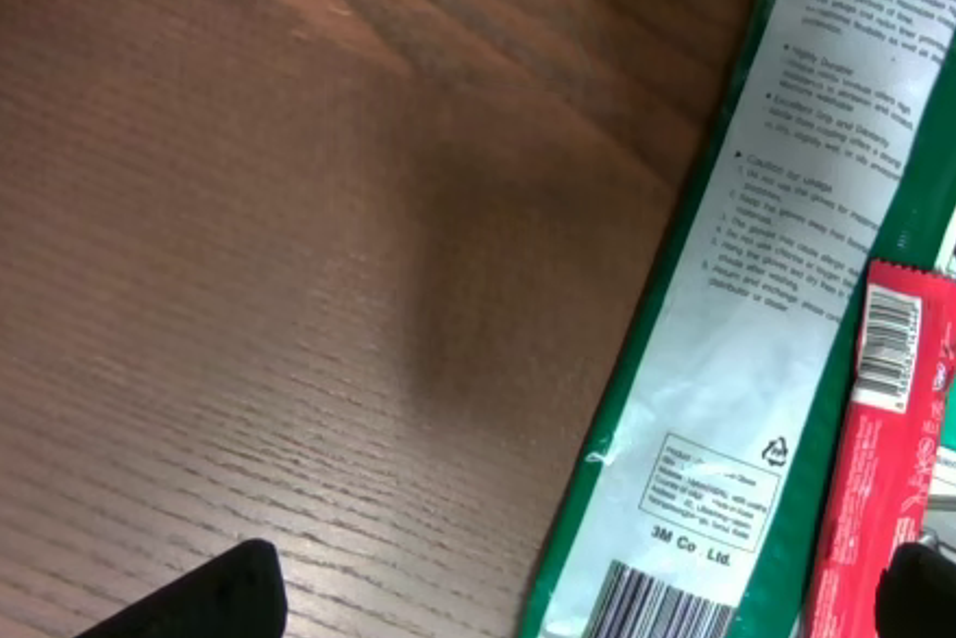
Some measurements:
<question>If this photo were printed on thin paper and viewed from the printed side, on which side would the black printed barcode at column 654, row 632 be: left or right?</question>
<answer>Right.</answer>
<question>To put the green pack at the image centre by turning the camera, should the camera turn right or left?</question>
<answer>Right.</answer>
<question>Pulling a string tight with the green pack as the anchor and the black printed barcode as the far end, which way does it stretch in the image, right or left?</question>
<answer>Left.</answer>
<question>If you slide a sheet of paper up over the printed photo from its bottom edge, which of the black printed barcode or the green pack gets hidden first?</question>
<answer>The black printed barcode.</answer>
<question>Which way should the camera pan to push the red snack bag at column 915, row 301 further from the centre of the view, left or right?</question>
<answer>Left.</answer>
